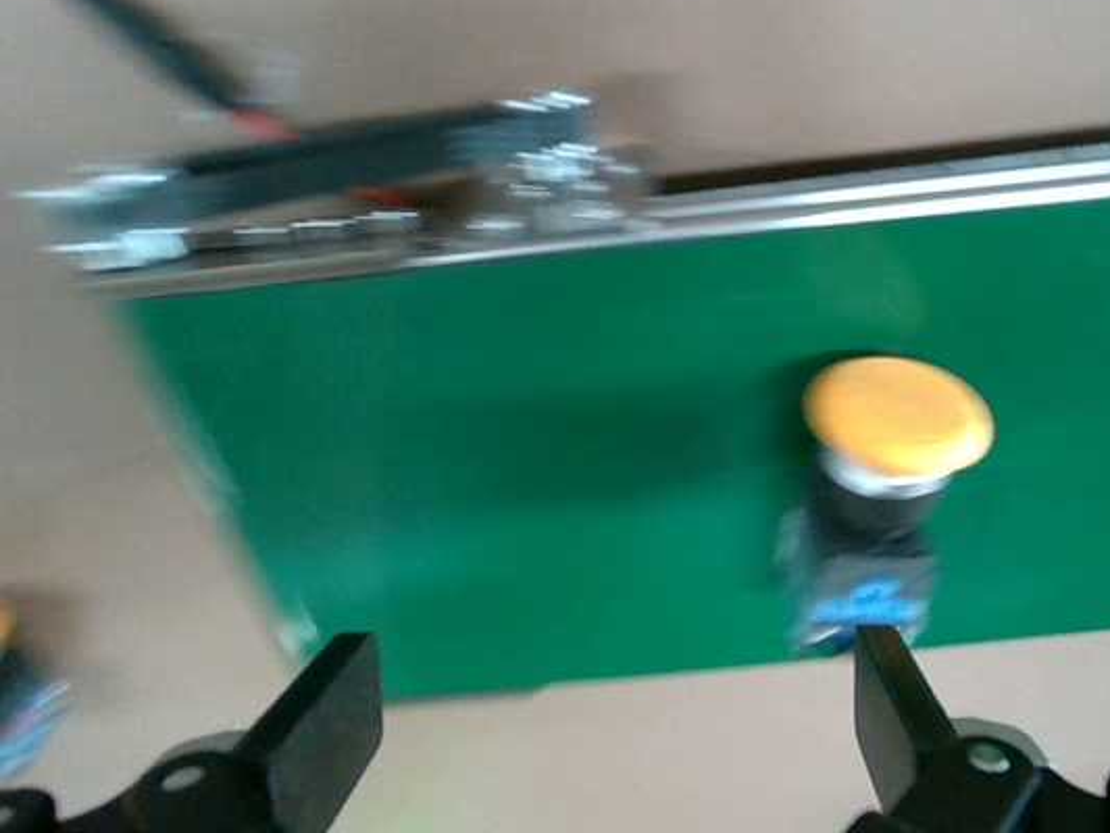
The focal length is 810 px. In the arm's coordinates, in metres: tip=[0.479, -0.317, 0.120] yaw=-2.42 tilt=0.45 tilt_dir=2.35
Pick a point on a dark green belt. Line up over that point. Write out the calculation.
Dark green belt: pixel (521, 461)
Spot straight below the gripper: (626, 462)
Gap right in the image ≈ -0.028 m
Gap up in the image ≈ 0.002 m
Image right, in the arm's axes = (cos(yaw), sin(yaw)) = (cos(-2.42), sin(-2.42)) = (-0.751, -0.661)
Image up, in the arm's axes = (-sin(yaw), cos(yaw)) = (0.661, -0.751)
Move = gap right × image right + gap up × image up = -0.028 × (-0.751, -0.661) + 0.002 × (0.661, -0.751) = (0.022, 0.017) m
New position = tip + move = (0.479, -0.317) + (0.022, 0.017) = (0.501, -0.300) m
Length of the move = √(0.022² + 0.017²) = 0.028 m
Already lined up (within 0.02 m)? 0.028 ≥ 0.02, so no
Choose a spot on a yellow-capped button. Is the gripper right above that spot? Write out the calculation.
Yellow-capped button: pixel (894, 421)
Spot straight below the gripper: (626, 462)
Gap right in the image ≈ 0.066 m
Gap up in the image ≈ 0.021 m
Image right, in the arm's axes = (cos(yaw), sin(yaw)) = (cos(-2.42), sin(-2.42)) = (-0.751, -0.661)
Image up, in the arm's axes = (-sin(yaw), cos(yaw)) = (0.661, -0.751)
Move = gap right × image right + gap up × image up = 0.066 × (-0.751, -0.661) + 0.021 × (0.661, -0.751) = (-0.036, -0.059) m
New position = tip + move = (0.479, -0.317) + (-0.036, -0.059) = (0.443, -0.376) m
Length of the move = √((-0.036)² + (-0.059)²) = 0.069 m
Lined up (within 0.02 m)? 0.069 ≥ 0.02, so no
